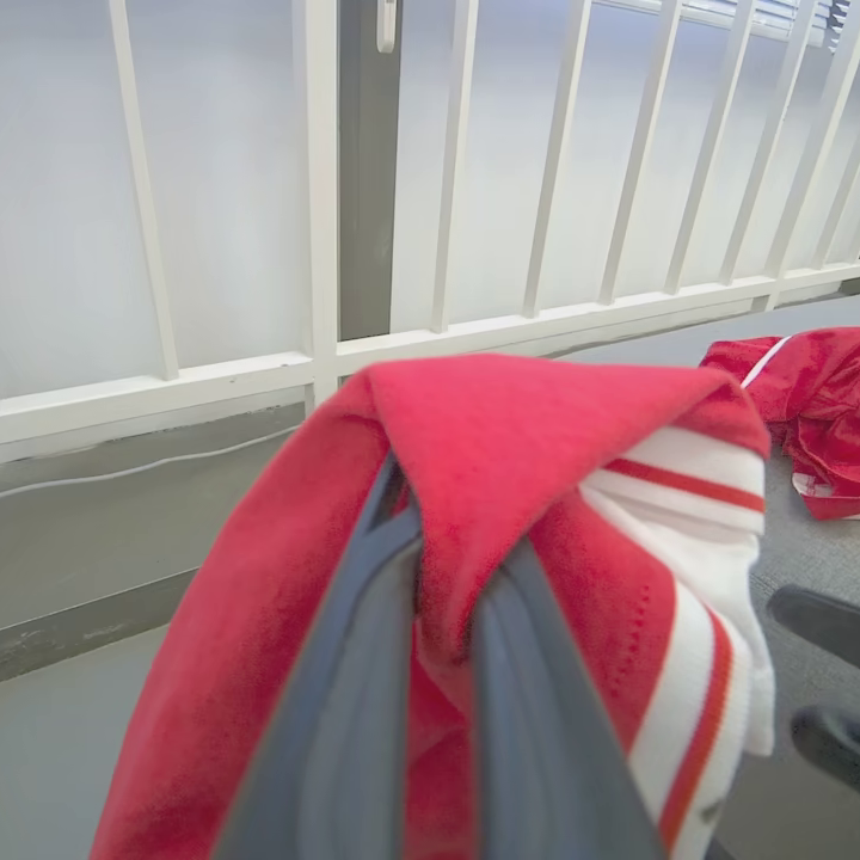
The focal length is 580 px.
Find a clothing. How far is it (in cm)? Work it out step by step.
Location: (835, 380)
Edge pixels: (813, 331), (817, 518)
Span in the image = √((817 - 813)² + (518 - 331)²) = 187 px
Physical span ≈ 15.2 cm
Depth = focal length · physical span / span in the image = 580 · 15.2 / 187 = 47.1 cm
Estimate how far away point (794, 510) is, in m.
0.445
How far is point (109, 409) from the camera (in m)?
0.690
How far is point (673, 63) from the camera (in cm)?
100.4
